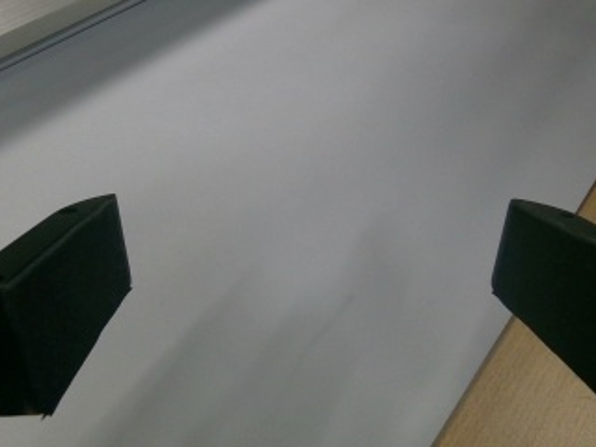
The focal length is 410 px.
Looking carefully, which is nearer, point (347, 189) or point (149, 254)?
point (149, 254)

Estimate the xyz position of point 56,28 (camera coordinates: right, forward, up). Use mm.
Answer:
(-119, 194, 96)

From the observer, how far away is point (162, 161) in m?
0.167

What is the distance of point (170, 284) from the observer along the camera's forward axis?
0.453 feet

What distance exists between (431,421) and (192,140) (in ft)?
0.453

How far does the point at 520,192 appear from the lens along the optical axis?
174 millimetres

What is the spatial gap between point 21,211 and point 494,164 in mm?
195

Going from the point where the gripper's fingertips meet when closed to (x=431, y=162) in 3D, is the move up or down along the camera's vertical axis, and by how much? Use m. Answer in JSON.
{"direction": "up", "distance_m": 0.028}

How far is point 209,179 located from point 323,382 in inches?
3.49

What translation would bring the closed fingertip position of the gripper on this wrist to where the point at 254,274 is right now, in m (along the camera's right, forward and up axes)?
(-0.021, 0.031, -0.016)

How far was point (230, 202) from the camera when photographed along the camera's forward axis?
0.519ft

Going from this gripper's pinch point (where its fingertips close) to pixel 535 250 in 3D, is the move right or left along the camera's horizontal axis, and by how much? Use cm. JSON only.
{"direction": "right", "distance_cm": 4.1}

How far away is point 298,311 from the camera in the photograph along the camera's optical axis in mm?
136

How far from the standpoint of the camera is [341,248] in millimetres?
151

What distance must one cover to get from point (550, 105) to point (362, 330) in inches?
6.22

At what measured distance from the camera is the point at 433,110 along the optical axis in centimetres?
19.6

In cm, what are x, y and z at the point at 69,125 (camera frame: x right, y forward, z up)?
(-10.0, 17.3, 4.3)

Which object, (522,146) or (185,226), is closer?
(185,226)

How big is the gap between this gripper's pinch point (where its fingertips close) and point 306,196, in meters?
0.052

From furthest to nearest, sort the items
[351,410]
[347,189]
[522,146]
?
[522,146], [347,189], [351,410]

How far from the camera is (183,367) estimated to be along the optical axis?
124mm

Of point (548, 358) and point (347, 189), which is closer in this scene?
point (548, 358)

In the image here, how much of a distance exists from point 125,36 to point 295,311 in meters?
0.172

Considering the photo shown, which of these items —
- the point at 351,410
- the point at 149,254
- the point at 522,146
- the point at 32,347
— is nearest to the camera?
the point at 32,347

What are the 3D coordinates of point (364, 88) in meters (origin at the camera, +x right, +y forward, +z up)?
(0.032, 0.201, 0.067)

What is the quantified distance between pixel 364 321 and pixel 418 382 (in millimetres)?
25

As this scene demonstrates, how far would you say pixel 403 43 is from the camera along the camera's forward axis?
22.3 centimetres
